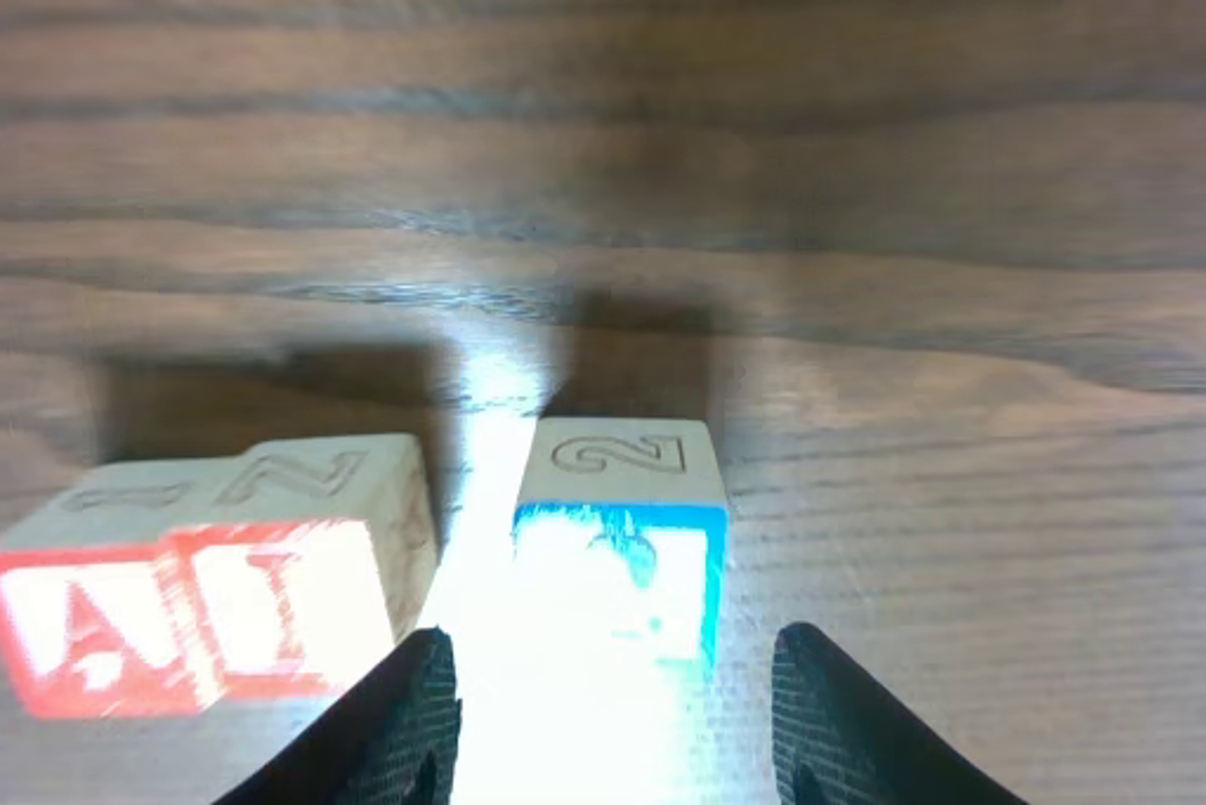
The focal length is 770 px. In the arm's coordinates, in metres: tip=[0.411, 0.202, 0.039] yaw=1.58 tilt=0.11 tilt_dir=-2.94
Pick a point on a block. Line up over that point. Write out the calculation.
Block: pixel (619, 525)
Going straight down, the gripper lands at: (605, 620)
Gap right in the picture ~ 0.001 m
Gap up in the picture ~ 0.015 m
Picture right, in the arm's axes = (cos(yaw), sin(yaw)) = (cos(1.58), sin(1.58)) = (-0.009, 1.000)
Picture up, in the arm's axes = (-sin(yaw), cos(yaw)) = (-1.000, -0.009)
Move = gap right * picture right + gap up * picture up = 0.001 * (-0.009, 1.000) + 0.015 * (-1.000, -0.009) = (-0.015, 0.001) m
Target = tip + move = (0.411, 0.202) + (-0.015, 0.001) = (0.396, 0.203) m
Distance to move = sqrt((-0.015)**2 + 0.001**2) = 0.015 m
Already lined up (within 0.02 m)? 0.015 < 0.02, so yes
